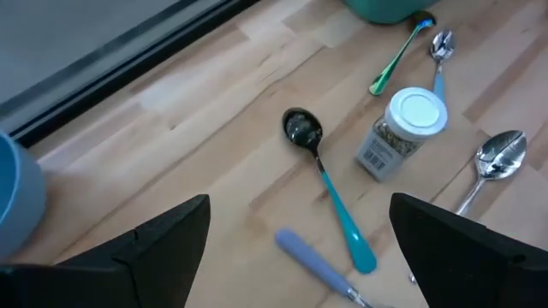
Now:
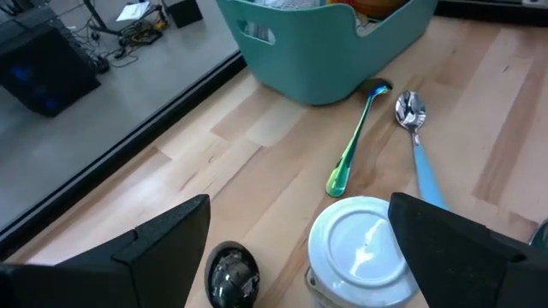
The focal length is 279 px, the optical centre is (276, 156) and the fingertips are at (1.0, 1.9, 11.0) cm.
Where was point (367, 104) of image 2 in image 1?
[414, 32]
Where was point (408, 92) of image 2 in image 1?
[448, 31]
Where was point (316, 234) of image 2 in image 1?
[394, 101]
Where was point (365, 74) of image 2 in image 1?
[418, 5]
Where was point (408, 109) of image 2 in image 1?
[442, 45]
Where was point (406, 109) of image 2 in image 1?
[441, 44]
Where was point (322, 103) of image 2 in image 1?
[378, 21]
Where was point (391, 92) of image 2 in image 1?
[434, 27]
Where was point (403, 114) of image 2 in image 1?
[437, 47]
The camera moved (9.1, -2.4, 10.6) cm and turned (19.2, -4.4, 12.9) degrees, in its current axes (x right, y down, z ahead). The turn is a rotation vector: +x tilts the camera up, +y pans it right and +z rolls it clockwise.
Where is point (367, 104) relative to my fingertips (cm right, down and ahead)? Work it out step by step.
In image 1: (414, 32)
Lens distortion: small
Without the rotation = (414, 32) rotated by (-19.2, 4.4, -12.9) degrees = (406, 102)
Parallax in x = 406 - 367 = 39 px
Pixels from centre = 406 - 276 = 130 px
Depth = (focal length * move right - pixels from centre * move ahead) / parallax = (279 * 9.1 - 130 * 10.6) / 39 = (2538.9 - 1378) / 39 = 1160.9 / 39 = 29.8 cm
Right of the camera = (x - centre x) * depth / focal length = (367 - 276) * 29.8 / 279 = 9.7 cm
Down from the camera = (y - centre y) * depth / focal length = (104 - 156) * 29.8 / 279 = -5.6 cm
From the fingertips = (right, down, depth) - fingertips = (9.7, -5.6, 29.8) - (1.0, 1.9, 11.0) = (8.7, -7.5, 18.8) cm
Between the fingers? no
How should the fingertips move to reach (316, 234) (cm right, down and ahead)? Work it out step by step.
In image 1: (394, 101)
Lens distortion: small
Without the rotation = (394, 101) rotated by (-19.2, 4.4, -12.9) degrees = (412, 167)
Parallax in x = 412 - 316 = 96 px
Pixels from centre = 412 - 276 = 136 px
Depth = (focal length * move right - pixels from centre * move ahead) / parallax = (279 * 9.1 - 136 * 10.6) / 96 = (2538.9 - 1441.6) / 96 = 1097.3 / 96 = 11.4 cm
Right of the camera = (x - centre x) * depth / focal length = (316 - 276) * 11.4 / 279 = 1.6 cm
Down from the camera = (y - centre y) * depth / focal length = (234 - 156) * 11.4 / 279 = 3.2 cm
From the fingertips = (right, down, depth) - fingertips = (1.6, 3.2, 11.4) - (1.0, 1.9, 11.0) = (0.6, 1.3, 0.4) cm
Between the fingers? maybe
